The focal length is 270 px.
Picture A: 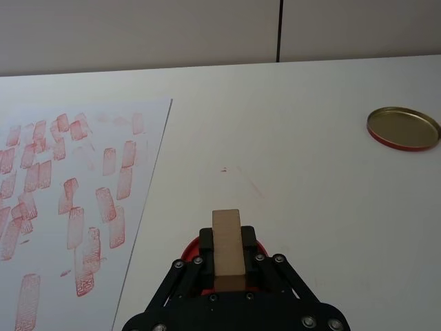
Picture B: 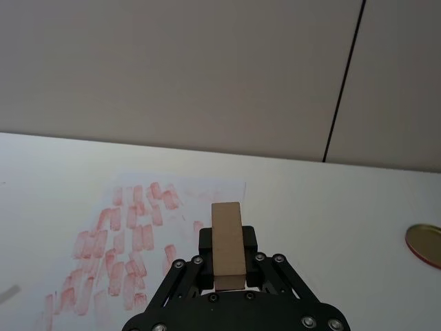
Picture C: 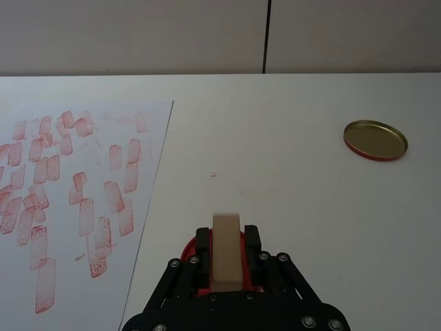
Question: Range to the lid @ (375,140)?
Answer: 305 mm

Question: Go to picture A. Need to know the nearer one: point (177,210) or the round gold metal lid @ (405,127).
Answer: Point (177,210)

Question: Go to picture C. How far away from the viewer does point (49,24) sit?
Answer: 384 mm

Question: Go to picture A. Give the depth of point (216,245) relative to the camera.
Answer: 158 mm

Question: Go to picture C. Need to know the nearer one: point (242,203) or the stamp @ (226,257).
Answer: The stamp @ (226,257)

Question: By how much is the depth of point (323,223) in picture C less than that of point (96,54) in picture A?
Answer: 157 mm

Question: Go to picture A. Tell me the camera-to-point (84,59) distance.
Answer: 406 mm

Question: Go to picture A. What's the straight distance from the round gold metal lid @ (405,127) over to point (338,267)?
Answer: 177 mm

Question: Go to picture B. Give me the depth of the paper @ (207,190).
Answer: 404 mm

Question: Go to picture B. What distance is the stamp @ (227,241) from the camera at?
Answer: 155 mm

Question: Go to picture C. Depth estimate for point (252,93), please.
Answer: 370 mm

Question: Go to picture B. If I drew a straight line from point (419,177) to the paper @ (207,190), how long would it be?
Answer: 327 mm

